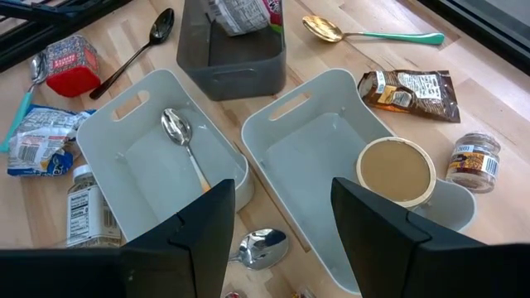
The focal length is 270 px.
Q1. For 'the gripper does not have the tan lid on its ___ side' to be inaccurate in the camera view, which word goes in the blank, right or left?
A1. right

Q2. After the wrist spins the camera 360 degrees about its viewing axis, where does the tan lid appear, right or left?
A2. right

